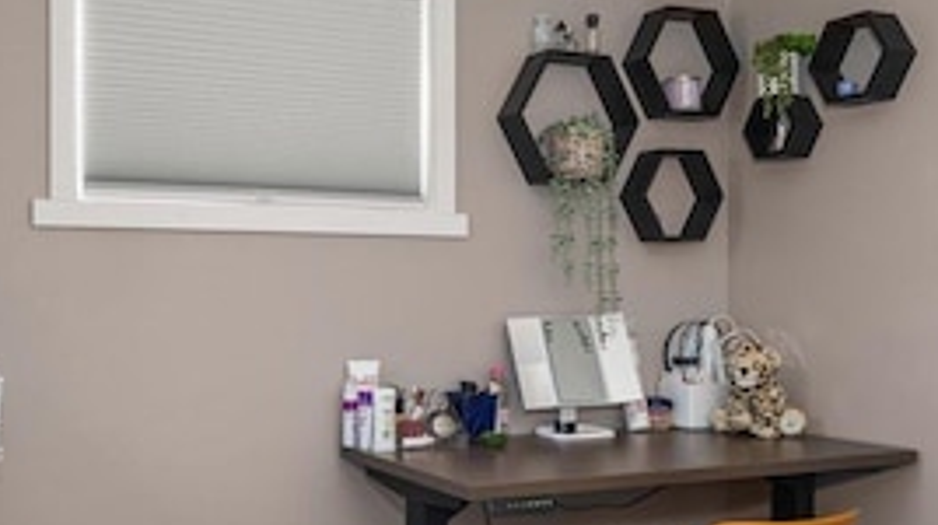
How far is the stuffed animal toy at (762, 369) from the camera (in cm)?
296.3
